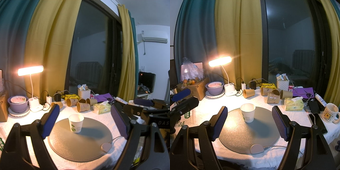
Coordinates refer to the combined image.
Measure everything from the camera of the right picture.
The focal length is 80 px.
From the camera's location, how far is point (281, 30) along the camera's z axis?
0.641 meters

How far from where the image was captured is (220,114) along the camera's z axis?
0.085 meters

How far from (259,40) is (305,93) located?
0.556 m

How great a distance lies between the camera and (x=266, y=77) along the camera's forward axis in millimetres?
753

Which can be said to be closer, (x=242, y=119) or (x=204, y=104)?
(x=242, y=119)

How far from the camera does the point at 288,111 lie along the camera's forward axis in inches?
17.64

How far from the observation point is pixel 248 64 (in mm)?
642

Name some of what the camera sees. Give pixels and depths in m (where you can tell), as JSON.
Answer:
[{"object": "tissue pack", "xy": [294, 105], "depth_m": 0.429}, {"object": "lit desk lamp", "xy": [220, 61], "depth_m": 0.474}, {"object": "tabletop", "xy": [296, 115], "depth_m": 0.400}, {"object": "printed mug", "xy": [330, 114]}, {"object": "round grey mat", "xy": [264, 131], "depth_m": 0.320}]

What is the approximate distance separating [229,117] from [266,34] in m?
0.721

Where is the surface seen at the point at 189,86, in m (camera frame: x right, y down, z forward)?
(-0.498, 0.008, 0.462)

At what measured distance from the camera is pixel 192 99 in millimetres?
100

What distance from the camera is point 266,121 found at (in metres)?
0.378

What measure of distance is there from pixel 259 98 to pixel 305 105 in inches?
13.42

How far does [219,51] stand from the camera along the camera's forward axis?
0.549 m

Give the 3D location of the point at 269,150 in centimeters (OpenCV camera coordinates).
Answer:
(5.9, 24.6, 22.7)

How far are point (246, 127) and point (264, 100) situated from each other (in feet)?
0.912

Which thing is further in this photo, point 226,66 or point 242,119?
point 226,66

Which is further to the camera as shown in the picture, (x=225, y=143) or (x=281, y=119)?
(x=225, y=143)
